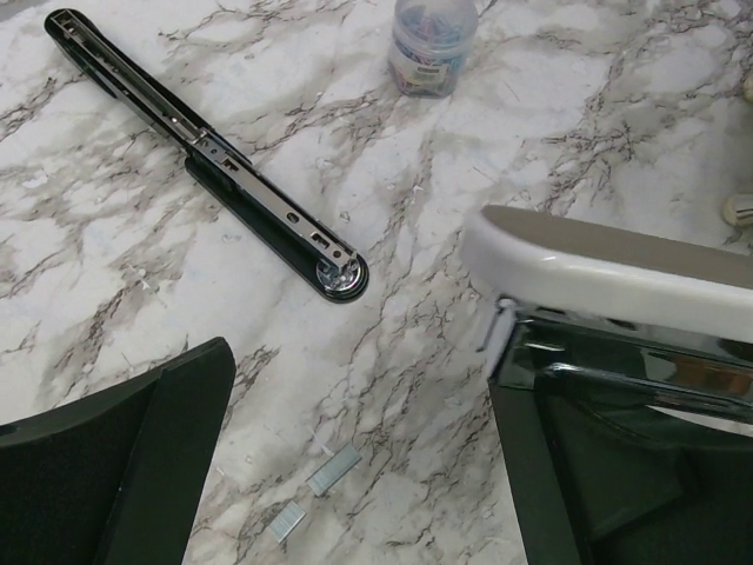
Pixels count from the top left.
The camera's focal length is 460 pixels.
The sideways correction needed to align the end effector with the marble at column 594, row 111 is 7.3 in right.
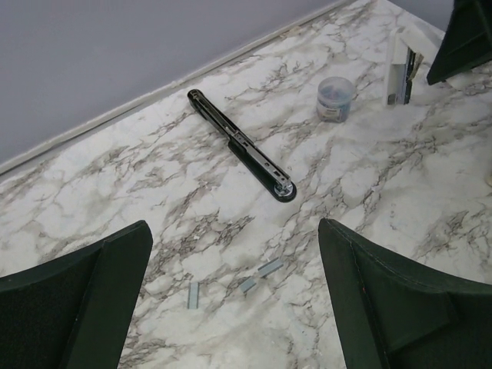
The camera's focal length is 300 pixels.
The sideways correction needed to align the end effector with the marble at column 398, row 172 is 9.6 in right.
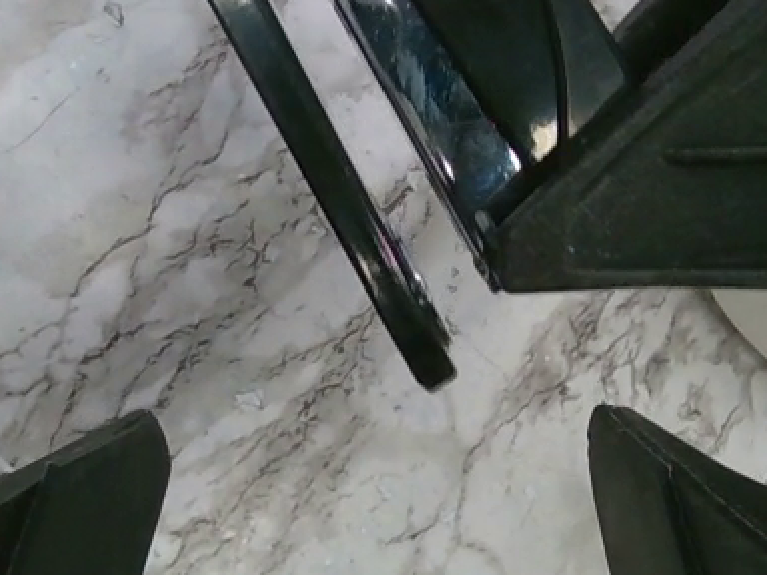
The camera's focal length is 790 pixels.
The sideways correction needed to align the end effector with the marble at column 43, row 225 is 4.4 in left.
